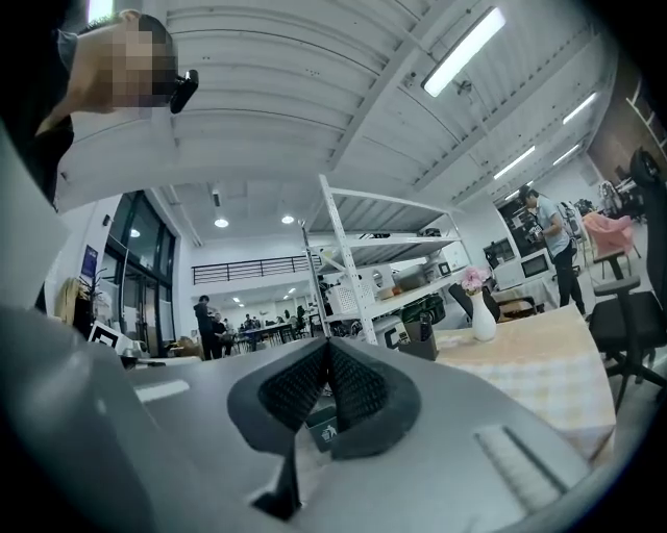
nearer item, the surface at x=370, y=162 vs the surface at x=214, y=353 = The surface at x=370, y=162.
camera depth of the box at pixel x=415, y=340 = 0.61 m.
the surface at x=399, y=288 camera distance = 1.57 m.
